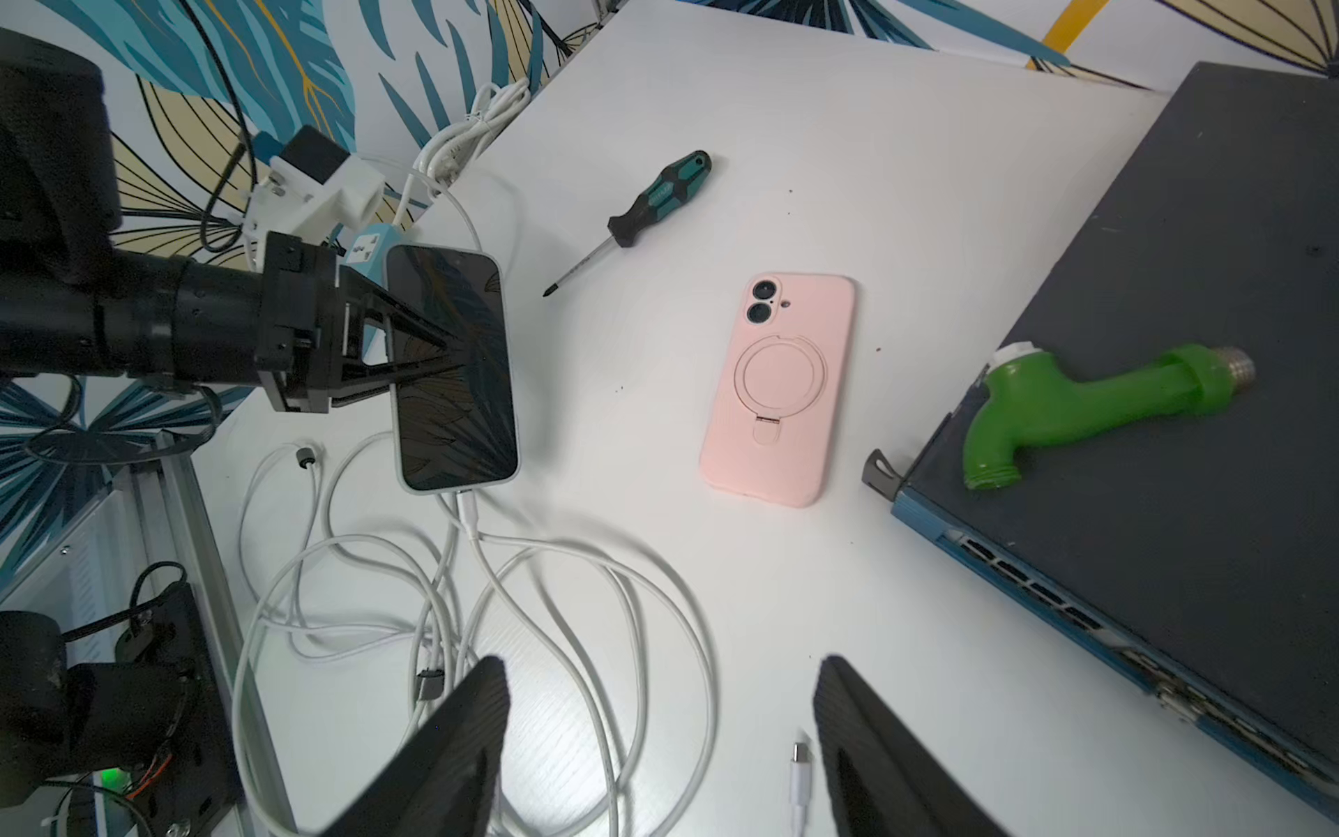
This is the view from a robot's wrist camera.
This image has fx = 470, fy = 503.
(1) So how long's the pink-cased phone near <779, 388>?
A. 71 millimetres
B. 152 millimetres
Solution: B
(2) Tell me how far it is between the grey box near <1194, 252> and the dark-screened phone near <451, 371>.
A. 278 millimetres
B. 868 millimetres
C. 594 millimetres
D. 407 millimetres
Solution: D
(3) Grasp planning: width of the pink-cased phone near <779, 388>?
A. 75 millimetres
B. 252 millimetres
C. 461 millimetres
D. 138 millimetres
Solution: A
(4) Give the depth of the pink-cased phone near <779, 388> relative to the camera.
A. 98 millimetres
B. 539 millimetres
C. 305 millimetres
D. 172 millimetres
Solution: C
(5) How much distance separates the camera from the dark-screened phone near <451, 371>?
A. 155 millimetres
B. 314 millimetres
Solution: B
